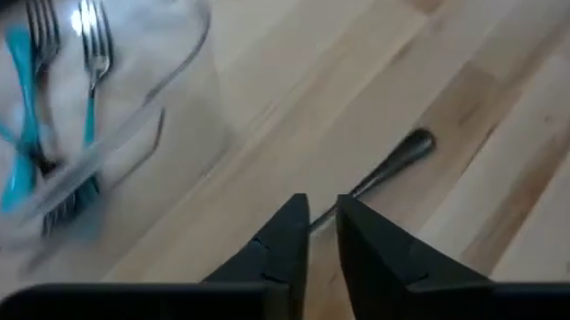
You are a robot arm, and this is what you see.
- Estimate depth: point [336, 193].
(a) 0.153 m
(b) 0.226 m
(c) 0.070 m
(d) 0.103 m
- b
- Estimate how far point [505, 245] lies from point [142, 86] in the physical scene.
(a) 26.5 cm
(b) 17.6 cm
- a
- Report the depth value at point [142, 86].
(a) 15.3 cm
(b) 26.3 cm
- b
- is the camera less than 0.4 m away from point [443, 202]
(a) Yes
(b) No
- a
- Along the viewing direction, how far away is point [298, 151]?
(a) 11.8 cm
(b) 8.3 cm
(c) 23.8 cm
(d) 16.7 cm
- c
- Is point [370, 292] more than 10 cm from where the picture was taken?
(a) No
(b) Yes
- a
